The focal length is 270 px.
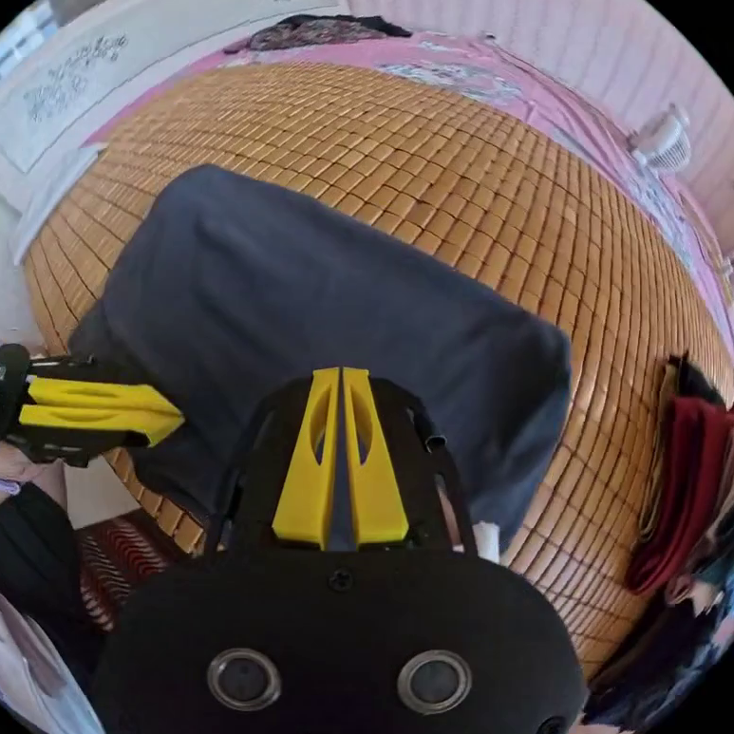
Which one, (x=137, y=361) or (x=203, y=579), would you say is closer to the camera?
(x=203, y=579)

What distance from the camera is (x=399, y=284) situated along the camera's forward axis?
1.010 feet

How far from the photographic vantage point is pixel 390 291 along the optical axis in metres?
0.304

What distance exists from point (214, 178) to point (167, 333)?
0.278m

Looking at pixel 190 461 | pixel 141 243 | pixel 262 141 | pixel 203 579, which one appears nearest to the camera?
pixel 203 579

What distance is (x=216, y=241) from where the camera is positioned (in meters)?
0.311

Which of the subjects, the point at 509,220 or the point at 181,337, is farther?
the point at 509,220

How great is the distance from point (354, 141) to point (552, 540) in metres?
0.686

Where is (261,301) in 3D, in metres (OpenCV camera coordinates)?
(-0.124, -0.078, 0.292)

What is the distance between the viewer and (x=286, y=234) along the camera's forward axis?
31.9 centimetres

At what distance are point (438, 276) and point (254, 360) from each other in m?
0.239

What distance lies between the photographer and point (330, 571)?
0.045 metres

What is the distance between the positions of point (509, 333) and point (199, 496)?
0.399 metres

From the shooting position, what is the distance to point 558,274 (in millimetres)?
332

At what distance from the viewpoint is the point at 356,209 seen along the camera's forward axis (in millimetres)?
347

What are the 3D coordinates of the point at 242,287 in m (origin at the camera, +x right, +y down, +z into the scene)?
(-0.152, -0.099, 0.295)

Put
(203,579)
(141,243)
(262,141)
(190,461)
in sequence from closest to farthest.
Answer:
(203,579), (190,461), (141,243), (262,141)

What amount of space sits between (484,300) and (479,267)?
0.189 feet

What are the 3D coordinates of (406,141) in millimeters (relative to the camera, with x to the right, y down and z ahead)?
(85, -422, 393)

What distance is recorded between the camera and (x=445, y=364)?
285 mm

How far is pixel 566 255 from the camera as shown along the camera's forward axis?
34.1cm

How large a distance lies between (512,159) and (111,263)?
30.70 inches

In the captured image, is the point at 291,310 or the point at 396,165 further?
the point at 396,165
